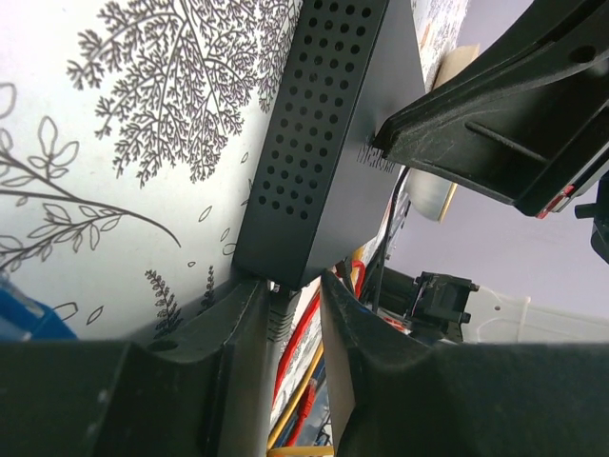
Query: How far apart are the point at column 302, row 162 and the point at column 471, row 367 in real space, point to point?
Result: roughly 0.089 m
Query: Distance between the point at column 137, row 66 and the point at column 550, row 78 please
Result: ~0.146 m
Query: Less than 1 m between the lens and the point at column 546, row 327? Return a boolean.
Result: True
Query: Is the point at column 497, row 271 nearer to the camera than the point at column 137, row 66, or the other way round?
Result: I'd say the point at column 137, row 66.
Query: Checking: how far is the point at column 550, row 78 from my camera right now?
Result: Depth: 0.138 m.
